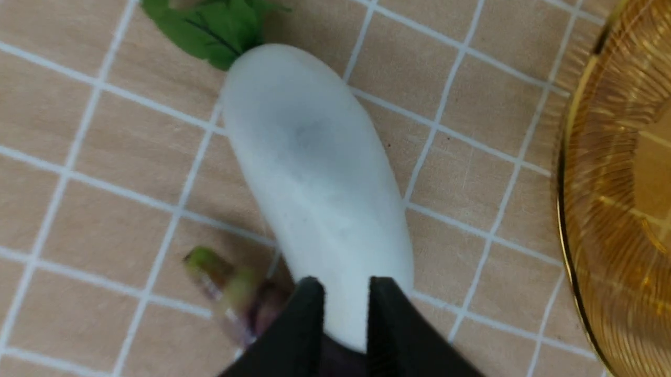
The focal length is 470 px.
* **depth of the spot at (500, 201):** 9.7 inches
* **pixel of the radish:** (314, 173)
* **camera depth of the spot at (402, 296):** 4.1 inches
